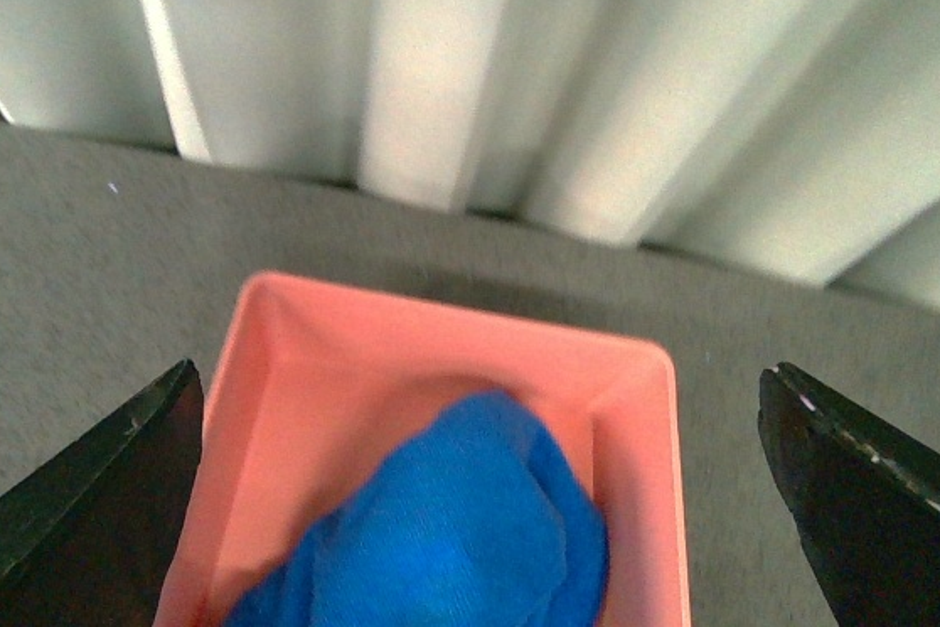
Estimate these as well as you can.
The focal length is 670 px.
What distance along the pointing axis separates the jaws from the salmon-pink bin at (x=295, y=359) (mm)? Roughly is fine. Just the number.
263

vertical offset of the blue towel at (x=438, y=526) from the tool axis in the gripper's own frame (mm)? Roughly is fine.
down 205

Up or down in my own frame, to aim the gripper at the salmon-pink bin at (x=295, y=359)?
down

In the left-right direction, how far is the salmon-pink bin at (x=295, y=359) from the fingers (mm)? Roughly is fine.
left 86

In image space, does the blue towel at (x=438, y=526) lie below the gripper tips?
yes

